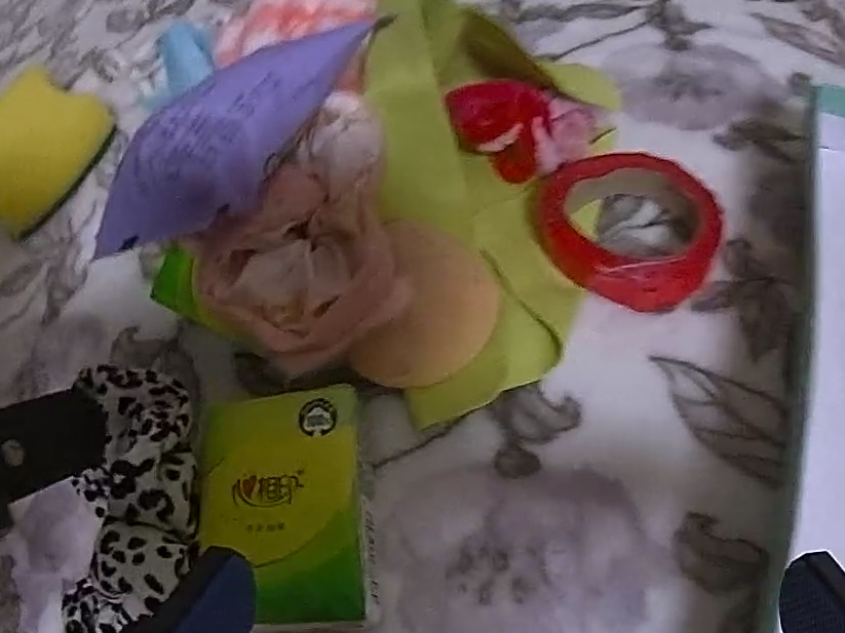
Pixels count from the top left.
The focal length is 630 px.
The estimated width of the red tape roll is two inches.
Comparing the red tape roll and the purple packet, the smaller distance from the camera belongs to the purple packet.
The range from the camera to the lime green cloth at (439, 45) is seven inches.
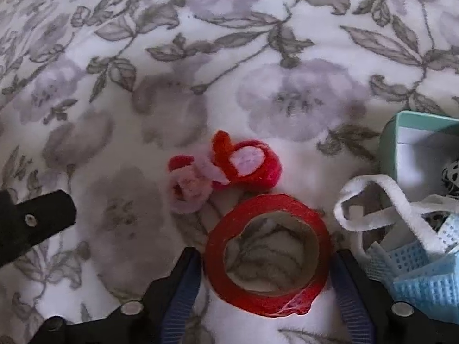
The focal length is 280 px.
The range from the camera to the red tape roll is four inches.
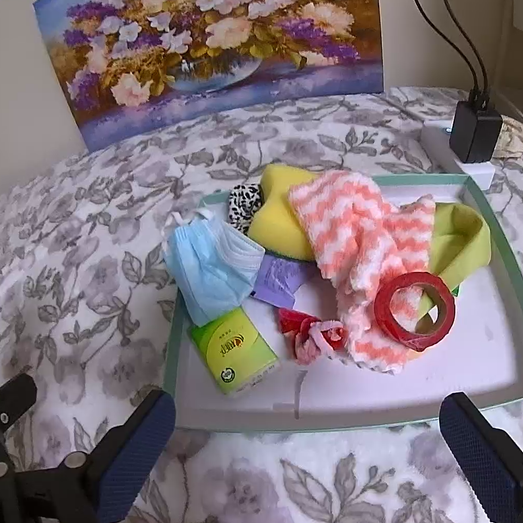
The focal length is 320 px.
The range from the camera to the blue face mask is nine inches.
